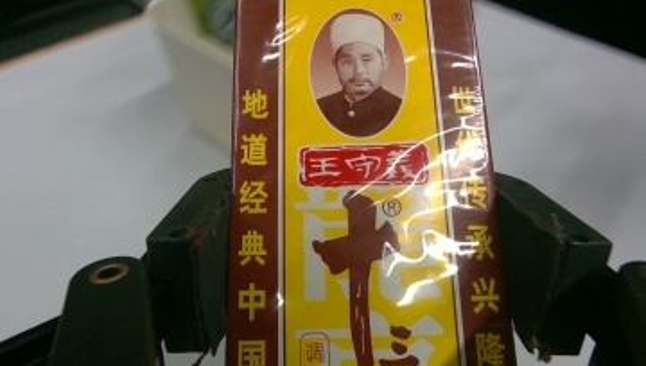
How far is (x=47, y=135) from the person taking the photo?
283mm

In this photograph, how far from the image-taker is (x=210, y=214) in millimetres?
71

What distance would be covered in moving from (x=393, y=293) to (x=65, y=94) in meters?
0.34

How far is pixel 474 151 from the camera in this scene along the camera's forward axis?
0.266 ft

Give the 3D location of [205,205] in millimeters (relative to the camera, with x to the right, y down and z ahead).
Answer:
(-22, 4, 74)

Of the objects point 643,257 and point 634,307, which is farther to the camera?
point 643,257

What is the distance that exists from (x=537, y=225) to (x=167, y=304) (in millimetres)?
65

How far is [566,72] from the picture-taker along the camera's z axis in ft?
1.30

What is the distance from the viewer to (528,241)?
6.9 centimetres

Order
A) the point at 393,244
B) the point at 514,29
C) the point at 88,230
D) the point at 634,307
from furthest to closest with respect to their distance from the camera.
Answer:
the point at 514,29, the point at 88,230, the point at 393,244, the point at 634,307

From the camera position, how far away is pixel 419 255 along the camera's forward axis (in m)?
0.07

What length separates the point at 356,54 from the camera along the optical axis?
0.283 feet

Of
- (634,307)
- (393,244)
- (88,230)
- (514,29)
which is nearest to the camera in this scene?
(634,307)

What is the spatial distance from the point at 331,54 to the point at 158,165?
0.722 ft

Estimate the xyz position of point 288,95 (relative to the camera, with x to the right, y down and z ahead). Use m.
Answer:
(-0.008, -0.019, 0.084)

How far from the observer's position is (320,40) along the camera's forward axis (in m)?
0.09

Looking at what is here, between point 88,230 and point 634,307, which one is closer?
point 634,307

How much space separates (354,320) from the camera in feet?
0.24

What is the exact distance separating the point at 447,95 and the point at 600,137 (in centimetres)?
32.5

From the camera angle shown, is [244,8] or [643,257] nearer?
[244,8]

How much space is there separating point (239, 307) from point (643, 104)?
0.45m

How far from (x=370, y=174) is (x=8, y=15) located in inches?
80.34

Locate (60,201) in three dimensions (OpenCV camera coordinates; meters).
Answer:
(-0.167, 0.012, 0.246)
